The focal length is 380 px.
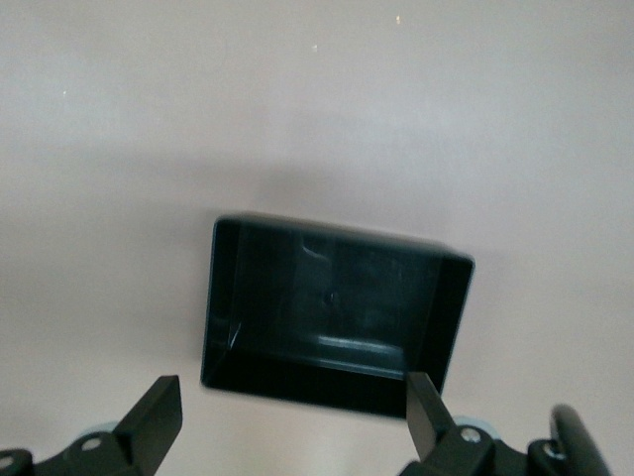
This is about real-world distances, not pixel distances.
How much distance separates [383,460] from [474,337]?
10.01 inches

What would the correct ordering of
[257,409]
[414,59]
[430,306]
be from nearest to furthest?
[414,59]
[430,306]
[257,409]

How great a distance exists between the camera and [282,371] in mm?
571

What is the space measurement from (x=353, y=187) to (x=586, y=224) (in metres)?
0.334

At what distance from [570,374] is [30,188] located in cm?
86.8

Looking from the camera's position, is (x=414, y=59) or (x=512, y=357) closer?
(x=414, y=59)

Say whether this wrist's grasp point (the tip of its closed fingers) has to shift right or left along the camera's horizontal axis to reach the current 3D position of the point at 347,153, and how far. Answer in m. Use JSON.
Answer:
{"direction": "right", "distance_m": 0.050}

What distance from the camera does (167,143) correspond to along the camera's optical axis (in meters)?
0.548

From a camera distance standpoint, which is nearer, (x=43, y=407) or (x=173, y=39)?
(x=173, y=39)

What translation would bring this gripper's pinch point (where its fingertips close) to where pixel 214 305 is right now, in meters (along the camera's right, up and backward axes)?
(-0.133, -0.031, -0.362)

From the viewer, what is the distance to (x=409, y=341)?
58.3 cm

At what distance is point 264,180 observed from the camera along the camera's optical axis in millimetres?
551

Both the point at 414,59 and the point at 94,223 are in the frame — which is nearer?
the point at 414,59

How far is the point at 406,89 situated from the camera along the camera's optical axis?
1.689 ft

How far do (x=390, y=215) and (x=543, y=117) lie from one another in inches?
9.49

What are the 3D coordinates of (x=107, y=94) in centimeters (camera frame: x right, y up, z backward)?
(-30.0, 20.5, -53.8)

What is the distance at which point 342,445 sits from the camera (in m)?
0.627

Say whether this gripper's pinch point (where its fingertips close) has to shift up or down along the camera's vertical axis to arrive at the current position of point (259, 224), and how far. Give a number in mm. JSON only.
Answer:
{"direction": "up", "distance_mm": 81}

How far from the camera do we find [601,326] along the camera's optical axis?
1.854 feet

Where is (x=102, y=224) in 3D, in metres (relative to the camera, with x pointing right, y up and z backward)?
(-0.329, 0.023, -0.577)

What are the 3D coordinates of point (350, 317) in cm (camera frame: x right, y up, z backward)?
(4.6, -11.8, -58.0)

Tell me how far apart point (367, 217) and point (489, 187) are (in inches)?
6.93

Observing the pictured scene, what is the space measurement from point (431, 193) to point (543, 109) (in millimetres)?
182

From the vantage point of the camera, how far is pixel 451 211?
1.788 feet

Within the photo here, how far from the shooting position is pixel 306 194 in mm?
552

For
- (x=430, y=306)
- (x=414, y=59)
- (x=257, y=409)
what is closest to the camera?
(x=414, y=59)

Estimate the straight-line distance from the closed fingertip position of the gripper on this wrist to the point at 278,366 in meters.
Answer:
0.438
